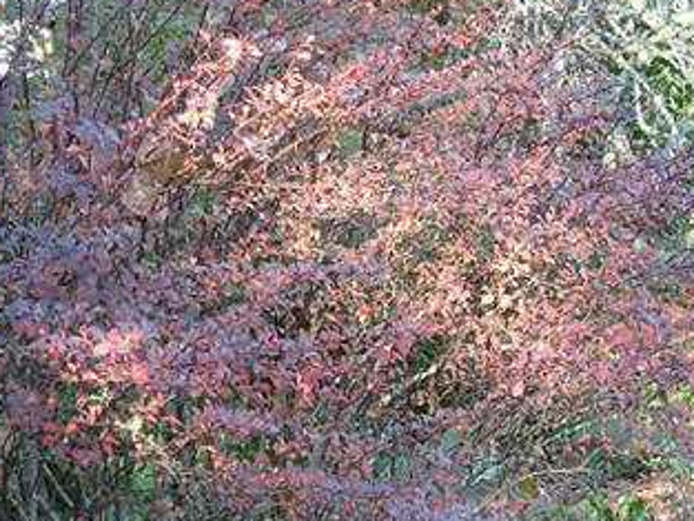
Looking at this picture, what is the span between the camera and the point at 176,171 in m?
3.03

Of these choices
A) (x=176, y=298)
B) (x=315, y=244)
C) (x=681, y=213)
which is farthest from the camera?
(x=681, y=213)

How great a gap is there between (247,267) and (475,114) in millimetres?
1192

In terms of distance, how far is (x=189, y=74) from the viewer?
10.4ft

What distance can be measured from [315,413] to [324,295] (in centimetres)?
32

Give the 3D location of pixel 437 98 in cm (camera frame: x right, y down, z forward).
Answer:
(28, -50, 412)

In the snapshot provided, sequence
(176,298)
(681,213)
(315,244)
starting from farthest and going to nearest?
(681,213) → (315,244) → (176,298)

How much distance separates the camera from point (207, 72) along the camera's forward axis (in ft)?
10.0

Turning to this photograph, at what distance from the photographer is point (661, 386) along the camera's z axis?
3.69 meters

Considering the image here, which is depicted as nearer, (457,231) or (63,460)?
(63,460)

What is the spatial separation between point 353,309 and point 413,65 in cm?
110

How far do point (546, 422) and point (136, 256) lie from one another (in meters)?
1.37

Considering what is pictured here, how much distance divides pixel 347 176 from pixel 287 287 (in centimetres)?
37

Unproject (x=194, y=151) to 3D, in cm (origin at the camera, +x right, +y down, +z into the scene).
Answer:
(-35, -25, 305)

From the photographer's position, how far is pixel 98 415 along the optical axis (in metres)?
2.84

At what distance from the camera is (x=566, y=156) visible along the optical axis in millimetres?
4485

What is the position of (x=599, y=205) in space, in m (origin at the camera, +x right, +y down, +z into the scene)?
(0.70, -0.15, 3.65)

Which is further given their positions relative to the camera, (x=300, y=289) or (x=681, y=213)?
(x=681, y=213)

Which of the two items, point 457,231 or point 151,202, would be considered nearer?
point 151,202

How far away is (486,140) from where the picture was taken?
3.99 m

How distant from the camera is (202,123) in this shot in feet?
9.65

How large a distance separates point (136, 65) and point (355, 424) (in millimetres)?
1123

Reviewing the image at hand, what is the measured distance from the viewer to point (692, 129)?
20.4 feet
